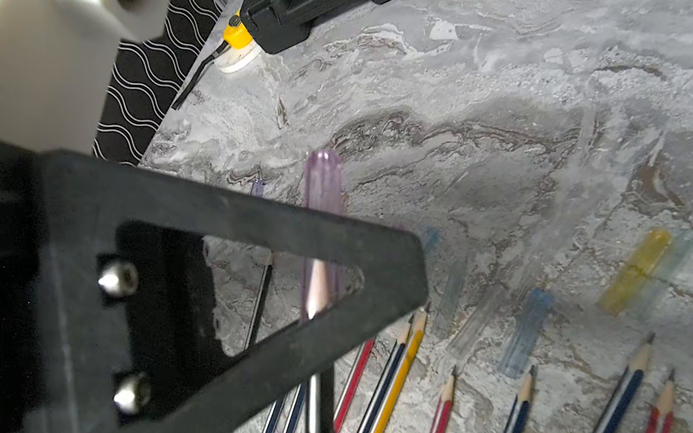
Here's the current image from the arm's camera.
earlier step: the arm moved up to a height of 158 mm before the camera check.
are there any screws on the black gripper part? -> yes, two are visible
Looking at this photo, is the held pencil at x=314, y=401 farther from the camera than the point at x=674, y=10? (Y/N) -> N
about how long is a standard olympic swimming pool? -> 50 metres
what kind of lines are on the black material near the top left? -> wavy white lines
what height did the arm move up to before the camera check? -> 158 mm
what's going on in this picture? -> a black gripper is over a grey marbled surface with several sharpened pencils and some translucent coloured plastic caps lying on it.
